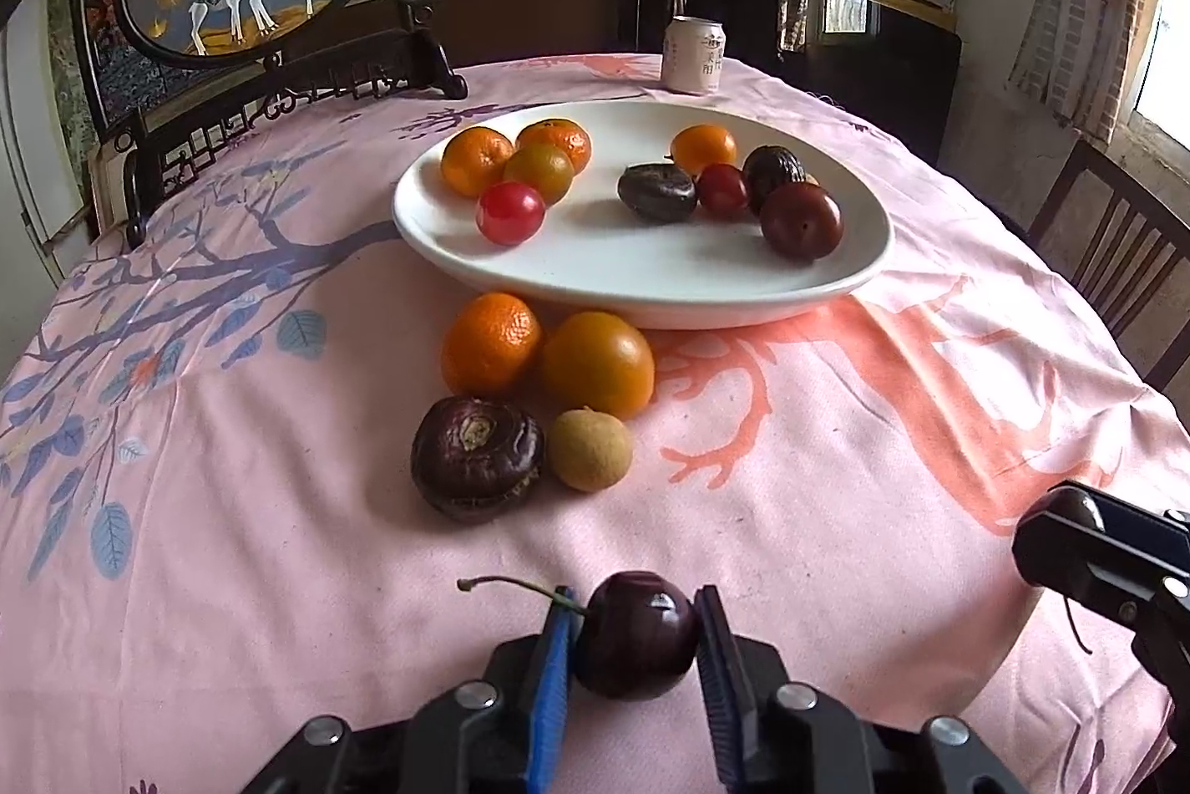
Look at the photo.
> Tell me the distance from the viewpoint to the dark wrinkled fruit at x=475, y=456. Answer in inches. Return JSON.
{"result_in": 5.5}
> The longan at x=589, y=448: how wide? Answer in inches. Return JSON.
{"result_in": 1.0}
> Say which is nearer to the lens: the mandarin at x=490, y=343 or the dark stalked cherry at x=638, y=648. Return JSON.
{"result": "dark stalked cherry"}
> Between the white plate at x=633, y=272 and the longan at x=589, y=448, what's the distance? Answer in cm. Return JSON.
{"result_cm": 10.7}
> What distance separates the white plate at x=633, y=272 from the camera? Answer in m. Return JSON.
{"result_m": 0.214}
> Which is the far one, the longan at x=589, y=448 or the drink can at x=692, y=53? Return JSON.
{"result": "drink can"}
